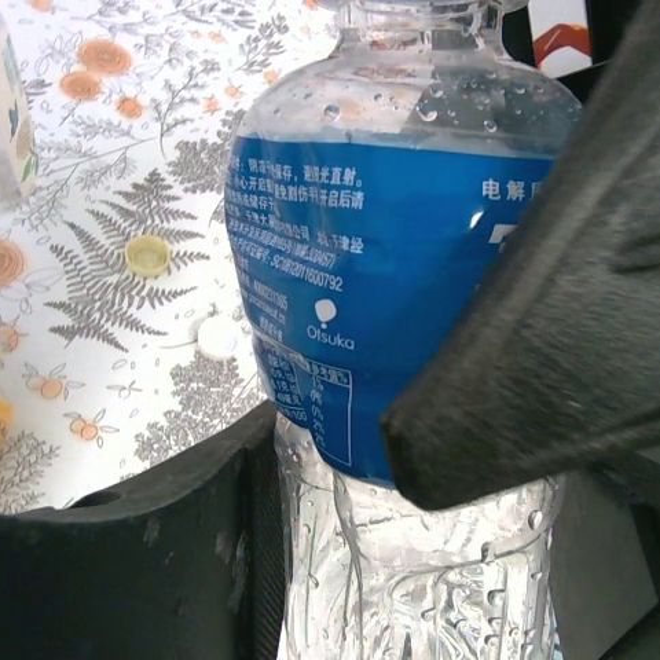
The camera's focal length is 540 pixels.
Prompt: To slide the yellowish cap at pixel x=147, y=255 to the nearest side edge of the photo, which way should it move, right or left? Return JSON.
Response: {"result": "left"}

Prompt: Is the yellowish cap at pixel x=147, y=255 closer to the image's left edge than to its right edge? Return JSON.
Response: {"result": "yes"}

